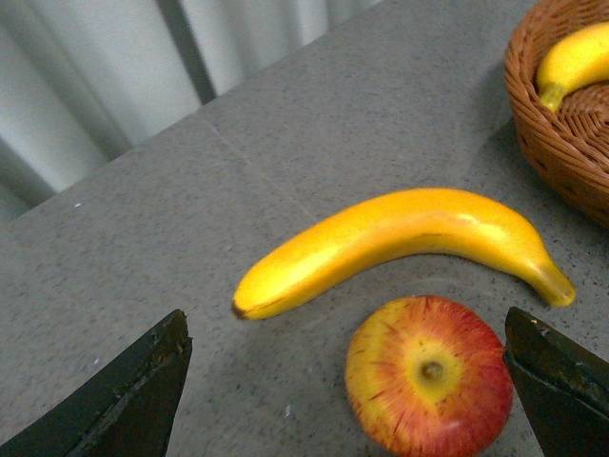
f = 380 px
what move, relative to the hand itself, reaches the wicker basket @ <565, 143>
Give it in centimeters. Use a full sentence.
Answer: The fingertips will meet the wicker basket after a gripper-frame move of 13.8 centimetres to the right, 0.8 centimetres up and 13.0 centimetres forward.
Is the banana @ <387, 228> within a radius of 20 centimetres around the gripper fingertips?
Answer: Yes.
What left-right and up-down translation of the end effector aligns it with the apple, leaving depth alone? Give it in centimeters. Use a full sentence.
Answer: Along its own axes, the gripper should go toward the apple by 4.1 centimetres to the right and 5.8 centimetres down.
